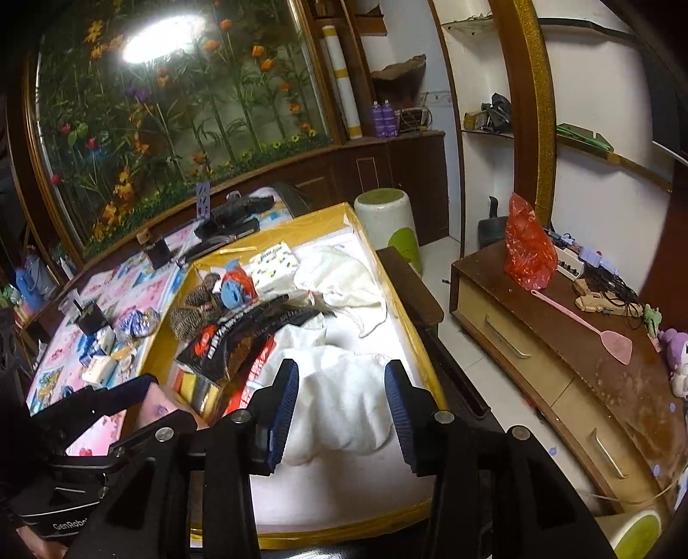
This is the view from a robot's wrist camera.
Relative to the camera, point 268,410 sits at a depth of 8.2 cm.
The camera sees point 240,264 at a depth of 31.1 cm.
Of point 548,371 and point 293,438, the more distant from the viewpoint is point 548,371.
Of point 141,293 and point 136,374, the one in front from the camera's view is point 136,374.
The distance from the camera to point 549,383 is 61.6 cm.
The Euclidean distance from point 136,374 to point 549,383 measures 101.8 cm.
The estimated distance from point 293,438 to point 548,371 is 84.7 cm.
